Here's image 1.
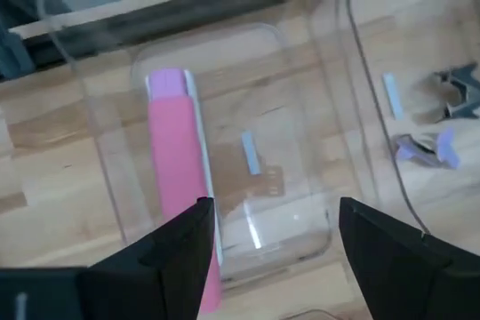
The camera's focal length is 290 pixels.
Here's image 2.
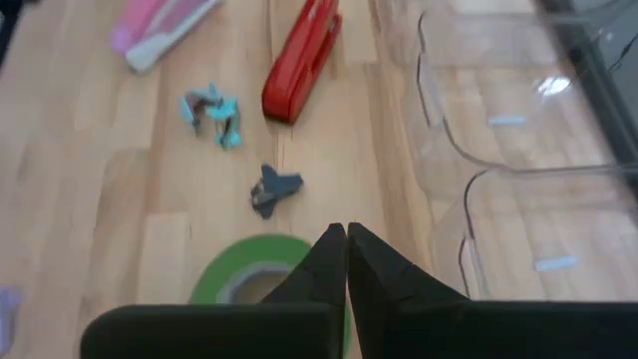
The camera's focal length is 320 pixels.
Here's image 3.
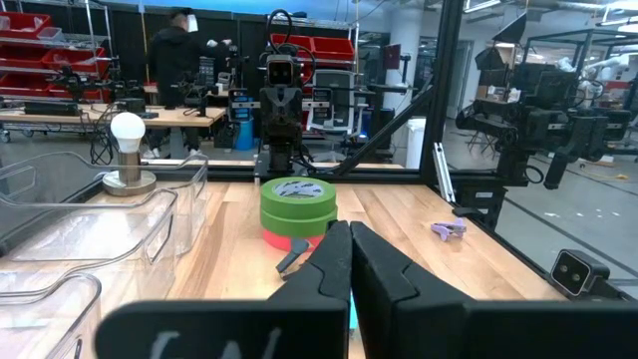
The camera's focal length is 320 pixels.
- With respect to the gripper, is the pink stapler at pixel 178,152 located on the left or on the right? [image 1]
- left
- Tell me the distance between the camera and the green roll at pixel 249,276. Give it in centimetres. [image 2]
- 26.7 centimeters
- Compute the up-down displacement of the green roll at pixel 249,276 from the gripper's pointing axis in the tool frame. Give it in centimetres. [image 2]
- down by 11.0 centimeters
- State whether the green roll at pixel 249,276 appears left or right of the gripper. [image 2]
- left
